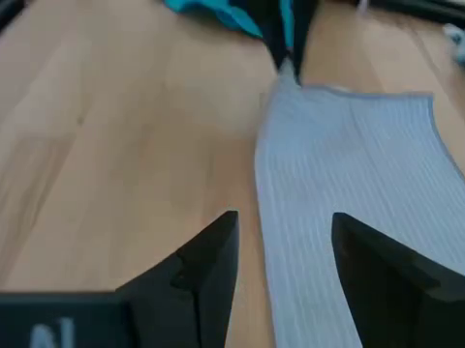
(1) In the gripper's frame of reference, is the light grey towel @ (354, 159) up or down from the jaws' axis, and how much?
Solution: Move 30 mm down.
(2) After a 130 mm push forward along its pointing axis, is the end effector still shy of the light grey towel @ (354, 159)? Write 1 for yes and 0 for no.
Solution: 1
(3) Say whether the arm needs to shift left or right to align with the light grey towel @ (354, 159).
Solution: I'm going with right.
